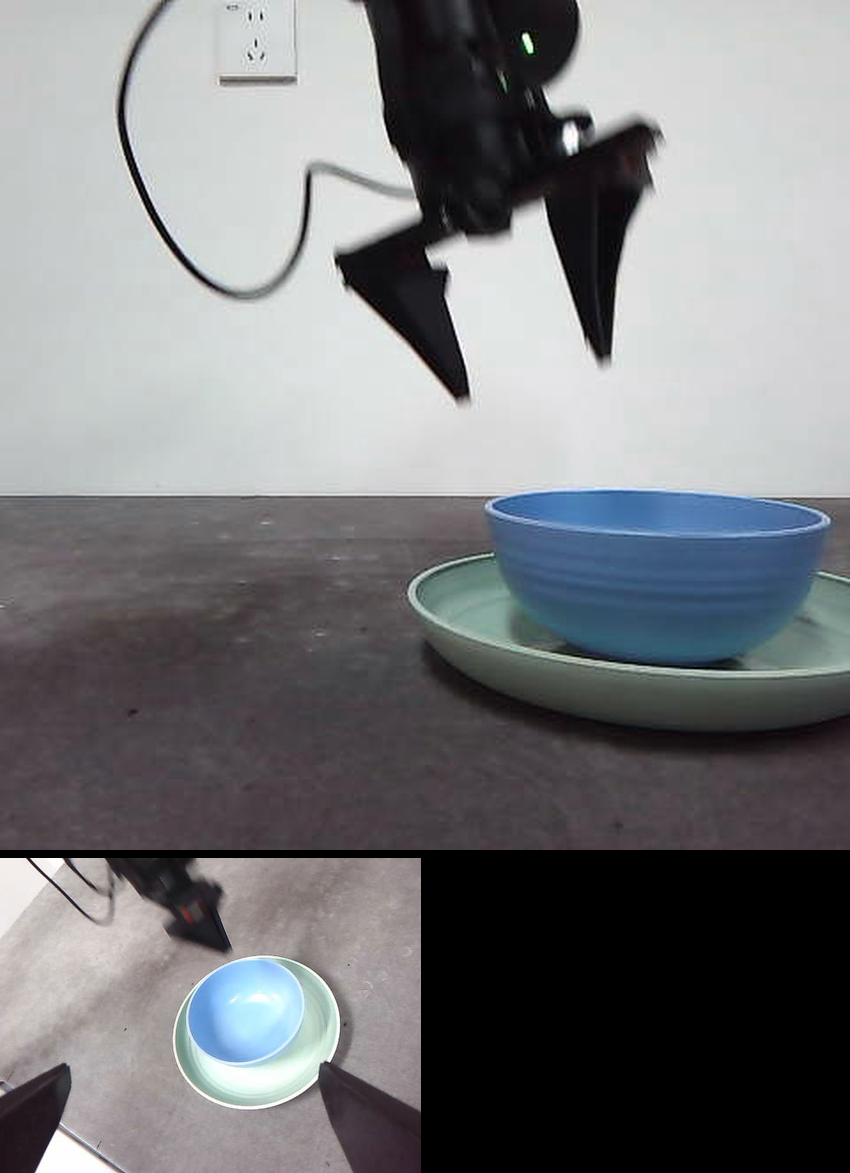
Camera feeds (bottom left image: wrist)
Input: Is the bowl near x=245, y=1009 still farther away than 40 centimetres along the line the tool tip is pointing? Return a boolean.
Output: false
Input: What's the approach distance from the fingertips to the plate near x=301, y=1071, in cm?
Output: 20.6 centimetres
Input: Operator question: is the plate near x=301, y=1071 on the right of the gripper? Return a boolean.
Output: true
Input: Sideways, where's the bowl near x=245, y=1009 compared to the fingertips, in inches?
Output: right 2.6 inches
